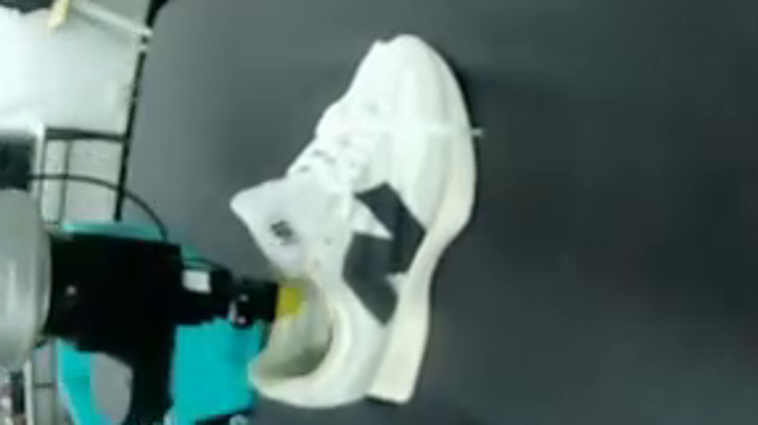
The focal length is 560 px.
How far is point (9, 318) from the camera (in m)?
0.231
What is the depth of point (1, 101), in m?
2.675
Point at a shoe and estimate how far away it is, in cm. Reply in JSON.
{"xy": [360, 220], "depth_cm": 37.9}
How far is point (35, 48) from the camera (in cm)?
269.9
